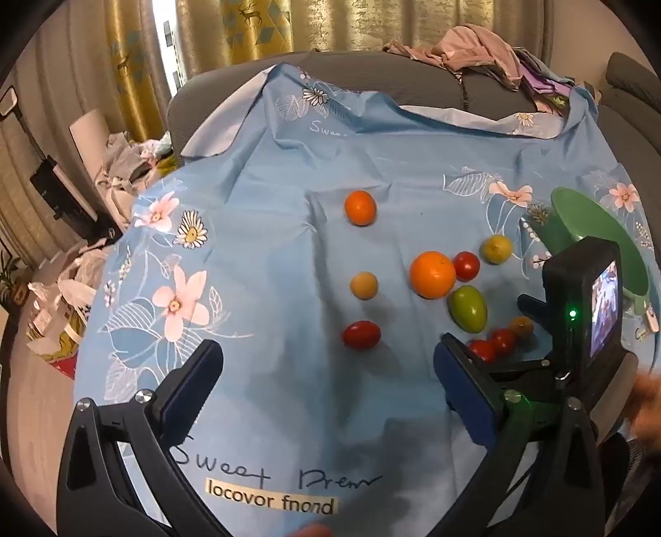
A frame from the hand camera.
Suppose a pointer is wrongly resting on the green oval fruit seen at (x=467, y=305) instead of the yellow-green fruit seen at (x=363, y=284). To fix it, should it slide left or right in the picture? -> Left
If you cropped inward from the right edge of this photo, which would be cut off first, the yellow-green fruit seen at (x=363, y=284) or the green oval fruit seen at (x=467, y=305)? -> The green oval fruit
